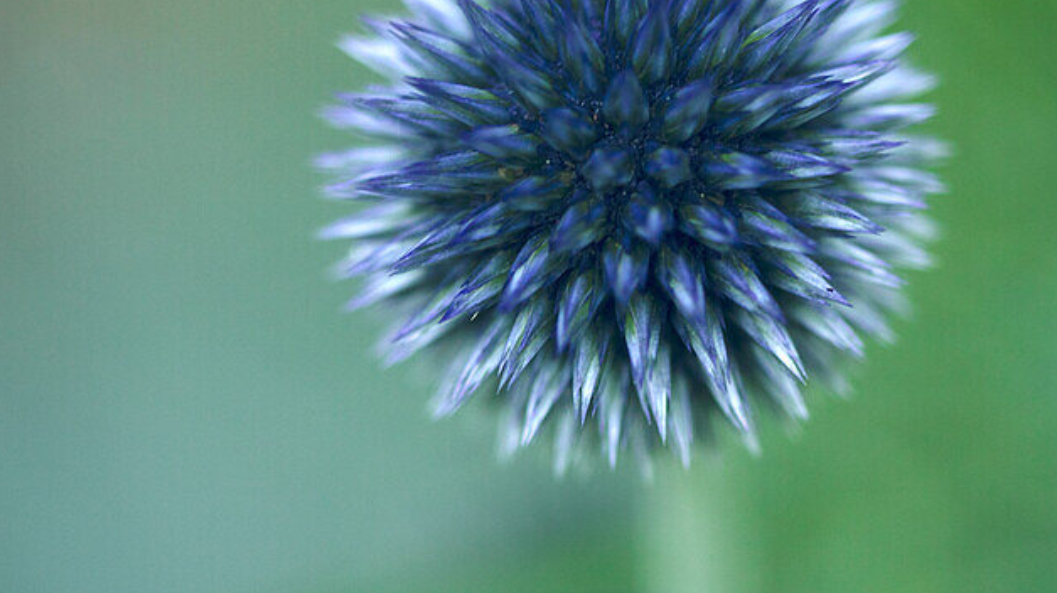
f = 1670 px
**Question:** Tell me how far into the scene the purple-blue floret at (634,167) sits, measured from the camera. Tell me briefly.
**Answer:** 0.101 m, roughly.

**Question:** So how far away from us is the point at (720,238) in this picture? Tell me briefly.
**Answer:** Looks like 0.099 m.

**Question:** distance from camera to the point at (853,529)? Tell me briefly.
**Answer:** Depth: 0.172 m.

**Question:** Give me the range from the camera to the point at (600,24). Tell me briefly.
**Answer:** 0.102 m, roughly.

